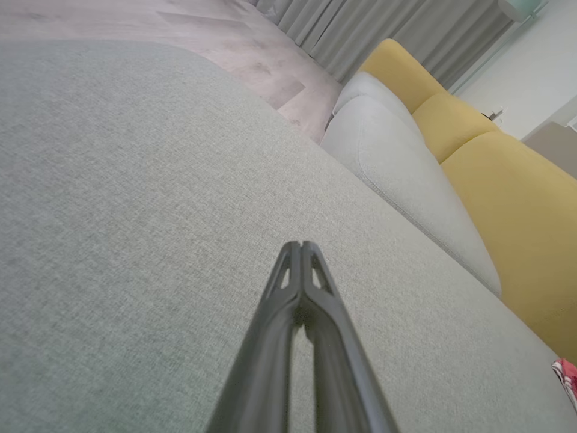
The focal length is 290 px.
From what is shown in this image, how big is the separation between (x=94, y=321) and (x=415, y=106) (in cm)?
294.2

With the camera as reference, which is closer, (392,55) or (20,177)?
(20,177)

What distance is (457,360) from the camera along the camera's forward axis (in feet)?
0.863

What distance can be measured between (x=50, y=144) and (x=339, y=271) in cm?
21.8

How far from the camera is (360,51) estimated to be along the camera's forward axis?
330.3cm

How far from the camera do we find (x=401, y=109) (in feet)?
6.469

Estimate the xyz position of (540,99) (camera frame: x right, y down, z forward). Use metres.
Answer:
(1.557, -0.727, 1.726)

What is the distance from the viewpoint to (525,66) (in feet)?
7.016

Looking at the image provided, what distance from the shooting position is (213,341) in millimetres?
155

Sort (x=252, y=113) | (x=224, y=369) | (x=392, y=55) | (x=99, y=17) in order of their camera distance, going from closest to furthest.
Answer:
(x=224, y=369) < (x=252, y=113) < (x=99, y=17) < (x=392, y=55)

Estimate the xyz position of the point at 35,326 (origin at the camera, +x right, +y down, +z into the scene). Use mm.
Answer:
(-106, 46, 121)

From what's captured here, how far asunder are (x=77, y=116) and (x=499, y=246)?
1083 mm

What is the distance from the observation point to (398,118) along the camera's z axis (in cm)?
142.6

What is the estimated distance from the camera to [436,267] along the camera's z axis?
0.381 metres

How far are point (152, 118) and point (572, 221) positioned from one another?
3.375 feet

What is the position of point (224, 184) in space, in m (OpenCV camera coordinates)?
(-0.050, -0.025, 0.235)

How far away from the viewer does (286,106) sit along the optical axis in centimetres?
170.5

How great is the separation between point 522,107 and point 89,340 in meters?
2.481

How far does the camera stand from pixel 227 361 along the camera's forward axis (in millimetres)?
152

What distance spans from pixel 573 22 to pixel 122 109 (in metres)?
3.022

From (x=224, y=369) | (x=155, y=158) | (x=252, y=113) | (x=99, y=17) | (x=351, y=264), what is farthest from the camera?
(x=99, y=17)

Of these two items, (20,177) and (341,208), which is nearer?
(20,177)
